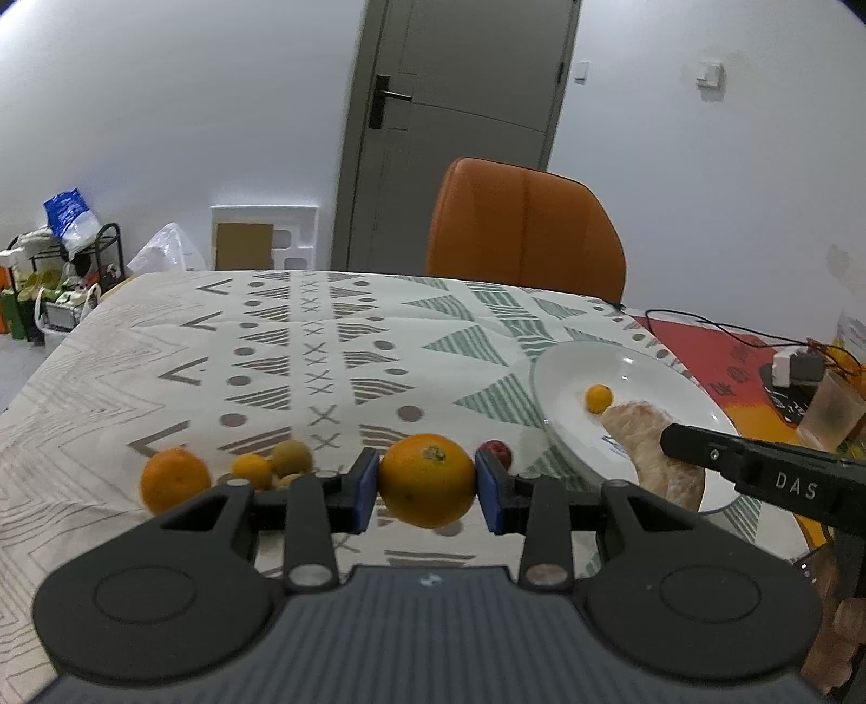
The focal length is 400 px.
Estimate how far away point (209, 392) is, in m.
0.266
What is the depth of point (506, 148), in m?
1.553
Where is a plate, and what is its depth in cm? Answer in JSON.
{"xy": [566, 370], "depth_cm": 34.4}
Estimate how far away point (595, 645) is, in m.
0.042
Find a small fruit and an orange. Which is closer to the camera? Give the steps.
Small fruit: at (250, 468), depth ≈ 20.6 cm
Orange: at (425, 473), depth ≈ 12.8 cm
Depths: 12.8 < 20.6
Answer: orange
